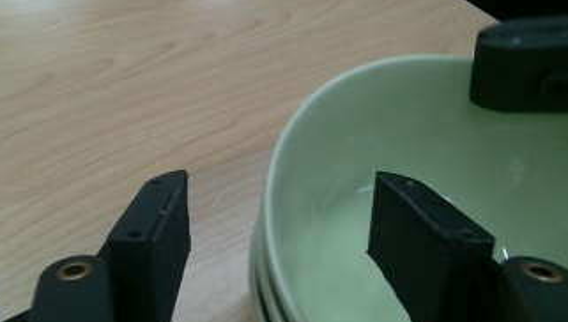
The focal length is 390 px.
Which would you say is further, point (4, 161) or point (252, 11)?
point (252, 11)

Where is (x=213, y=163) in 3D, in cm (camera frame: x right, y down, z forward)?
(-4.4, 0.2, 23.2)

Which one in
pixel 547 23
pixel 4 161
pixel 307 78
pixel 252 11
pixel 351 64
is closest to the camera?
pixel 547 23

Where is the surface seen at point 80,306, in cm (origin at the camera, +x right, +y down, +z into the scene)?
(-3.2, 2.3, 5.7)

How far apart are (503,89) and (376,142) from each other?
42 mm

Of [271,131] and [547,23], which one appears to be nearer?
[547,23]

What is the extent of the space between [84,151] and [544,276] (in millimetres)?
221

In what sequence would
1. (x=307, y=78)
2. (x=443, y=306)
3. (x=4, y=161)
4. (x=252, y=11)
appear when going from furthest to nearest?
(x=252, y=11) → (x=307, y=78) → (x=4, y=161) → (x=443, y=306)

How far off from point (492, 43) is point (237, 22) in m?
0.248

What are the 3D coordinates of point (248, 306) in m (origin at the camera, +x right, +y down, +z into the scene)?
(-0.017, 0.071, 0.182)

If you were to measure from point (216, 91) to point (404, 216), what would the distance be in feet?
0.700

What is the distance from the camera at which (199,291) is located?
0.181 m

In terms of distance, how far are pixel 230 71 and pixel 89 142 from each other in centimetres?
11.7

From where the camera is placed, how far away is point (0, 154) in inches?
7.97

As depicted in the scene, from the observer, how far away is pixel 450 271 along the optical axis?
0.069 m

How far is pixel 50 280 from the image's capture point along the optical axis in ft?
0.204

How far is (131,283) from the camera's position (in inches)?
2.78

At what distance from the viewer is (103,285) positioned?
6.2 cm

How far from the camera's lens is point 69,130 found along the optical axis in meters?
0.224

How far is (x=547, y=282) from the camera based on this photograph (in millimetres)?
63

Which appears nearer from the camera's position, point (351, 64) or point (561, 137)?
point (561, 137)

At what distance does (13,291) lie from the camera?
160mm

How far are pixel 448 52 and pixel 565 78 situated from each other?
0.884 ft
